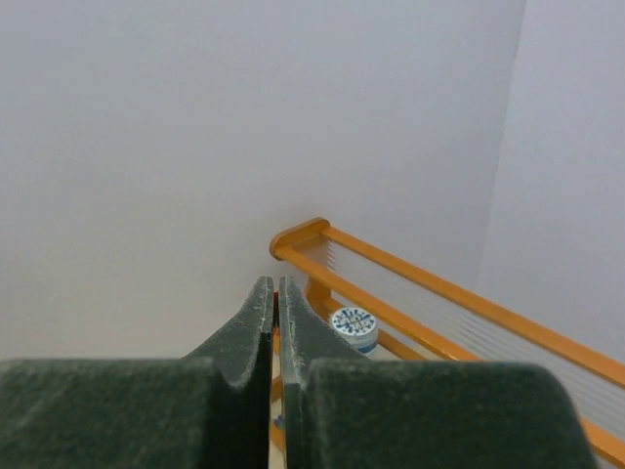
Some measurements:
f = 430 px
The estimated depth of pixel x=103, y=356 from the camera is 77.4 centimetres.
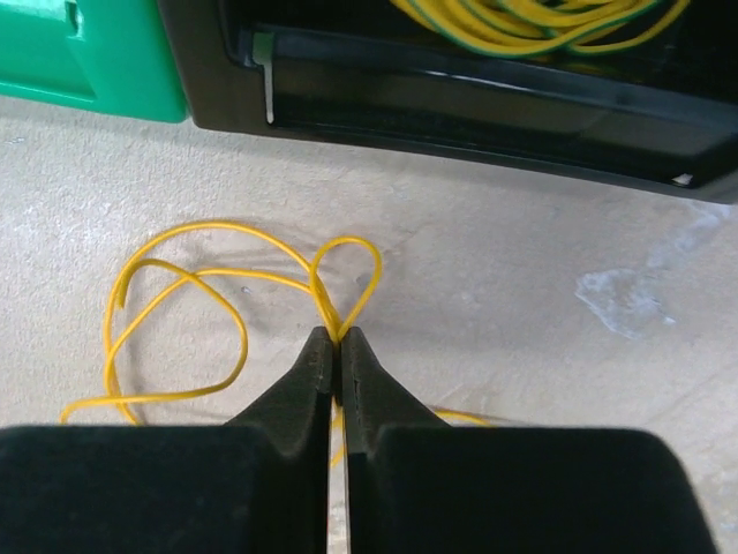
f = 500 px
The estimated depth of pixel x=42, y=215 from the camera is 13.4 centimetres.
